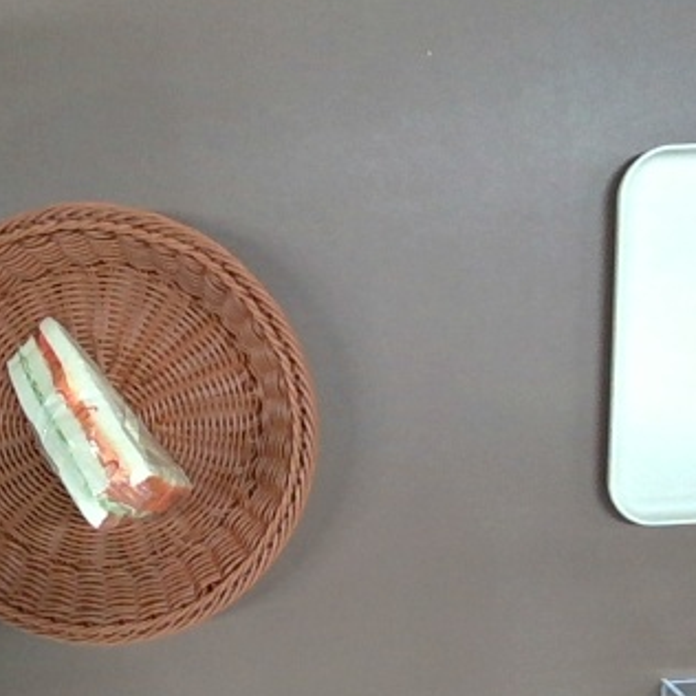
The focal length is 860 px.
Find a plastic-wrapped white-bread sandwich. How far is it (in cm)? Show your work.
Location: (117, 476)
Edge pixels: (49, 459), (123, 400)
Size in pixels = √((123 − 49)² + (459 − 400)²) = 95 px
Actual size ≈ 5.9 cm
Distance from the camera = focal length × actual size ÷ size in pixels = 860 × 5.9 ÷ 95 = 53.4 cm
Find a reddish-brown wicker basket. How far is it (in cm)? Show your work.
Location: (186, 333)
Edge pixels: (94, 205), (94, 642)
Size in pixels = 642 − 205 = 437 px
Actual size ≈ 29.0 cm
Distance from the camera = focal length × actual size ÷ size in pixels = 860 × 29.0 ÷ 437 = 57.1 cm
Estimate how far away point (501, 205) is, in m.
0.584
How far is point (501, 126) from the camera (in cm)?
57.4
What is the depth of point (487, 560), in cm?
63.4
